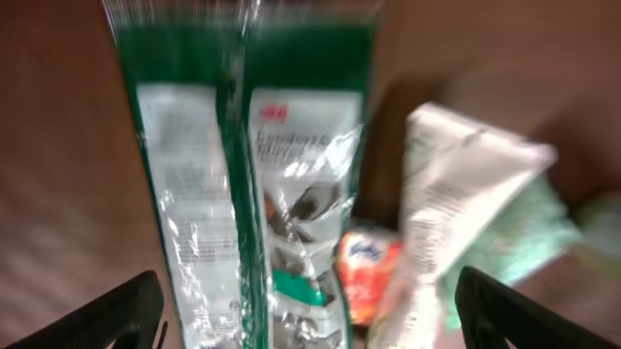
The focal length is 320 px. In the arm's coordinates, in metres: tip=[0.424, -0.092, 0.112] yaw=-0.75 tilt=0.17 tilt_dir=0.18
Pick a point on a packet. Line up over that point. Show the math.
Packet: pixel (473, 163)
Going straight down, the gripper lands at: (293, 183)
Offset right in the picture ~ 0.101 m
Offset up in the picture ~ 0.013 m
Picture right, in the arm's axes = (cos(yaw), sin(yaw)) = (cos(-0.75), sin(-0.75)) = (0.732, -0.682)
Picture up, in the arm's axes = (-sin(yaw), cos(yaw)) = (0.682, 0.732)
Move = offset right * picture right + offset up * picture up = 0.101 * (0.732, -0.682) + 0.013 * (0.682, 0.732) = (0.083, -0.059) m
New position = tip + move = (0.424, -0.092) + (0.083, -0.059) = (0.507, -0.151) m
Distance to move = sqrt(0.083**2 + (-0.059)**2) = 0.102 m
Lined up before moving (within 0.02 m)? 0.102 >= 0.02, so no
